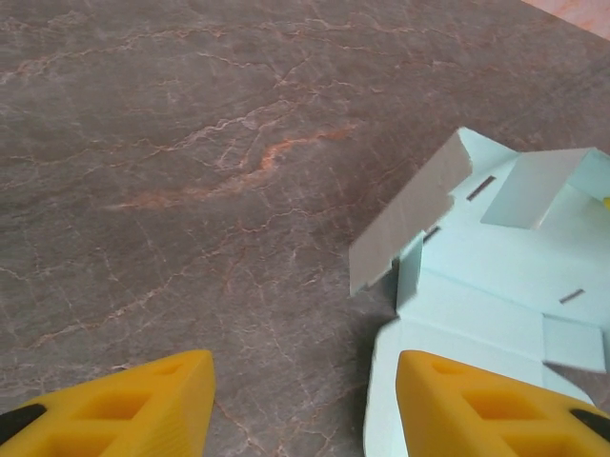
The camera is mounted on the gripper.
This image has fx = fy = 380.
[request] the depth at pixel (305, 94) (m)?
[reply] 0.273
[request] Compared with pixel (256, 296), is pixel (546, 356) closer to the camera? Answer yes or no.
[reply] no
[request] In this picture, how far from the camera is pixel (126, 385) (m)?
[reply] 0.072
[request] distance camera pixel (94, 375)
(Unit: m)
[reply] 0.167
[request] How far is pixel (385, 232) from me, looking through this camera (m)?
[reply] 0.207
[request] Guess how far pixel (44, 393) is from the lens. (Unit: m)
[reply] 0.158
